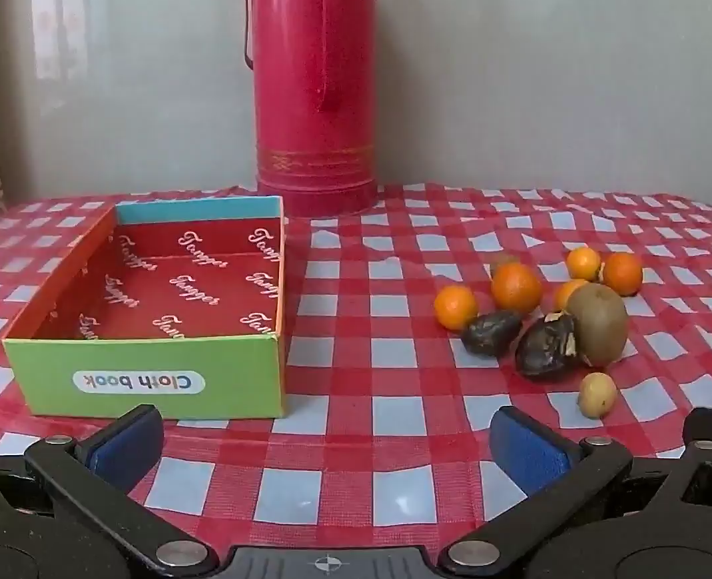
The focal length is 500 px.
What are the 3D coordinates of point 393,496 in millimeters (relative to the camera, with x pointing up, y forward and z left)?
(-102, 231, -19)

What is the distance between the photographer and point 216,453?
25.1 centimetres

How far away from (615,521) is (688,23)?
0.84 metres

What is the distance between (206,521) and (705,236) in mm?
684

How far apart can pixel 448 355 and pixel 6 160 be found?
0.75 meters

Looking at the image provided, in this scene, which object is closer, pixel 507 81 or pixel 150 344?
pixel 150 344

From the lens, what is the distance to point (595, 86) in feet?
2.08

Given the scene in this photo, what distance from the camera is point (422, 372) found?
1.055 ft

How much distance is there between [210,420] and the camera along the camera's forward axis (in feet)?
0.89

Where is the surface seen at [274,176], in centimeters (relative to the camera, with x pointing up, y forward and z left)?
(12.9, 55.5, 9.3)

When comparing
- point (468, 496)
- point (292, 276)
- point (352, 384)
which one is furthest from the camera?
point (292, 276)

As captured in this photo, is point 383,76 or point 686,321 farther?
point 383,76

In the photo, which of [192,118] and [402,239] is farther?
[192,118]

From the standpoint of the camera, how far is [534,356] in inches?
12.03

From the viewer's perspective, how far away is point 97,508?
67 millimetres

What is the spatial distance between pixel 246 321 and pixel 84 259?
5.55 inches

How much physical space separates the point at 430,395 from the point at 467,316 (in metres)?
0.08

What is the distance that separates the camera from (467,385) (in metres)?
0.31

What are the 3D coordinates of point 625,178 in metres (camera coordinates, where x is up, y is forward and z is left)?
(0.175, 0.693, -0.429)

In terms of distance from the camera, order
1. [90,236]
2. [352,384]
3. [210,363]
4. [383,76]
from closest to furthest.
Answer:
[210,363] → [352,384] → [90,236] → [383,76]

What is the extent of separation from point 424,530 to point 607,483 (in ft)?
0.51

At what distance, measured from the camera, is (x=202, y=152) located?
667 mm

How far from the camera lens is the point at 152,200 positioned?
629mm
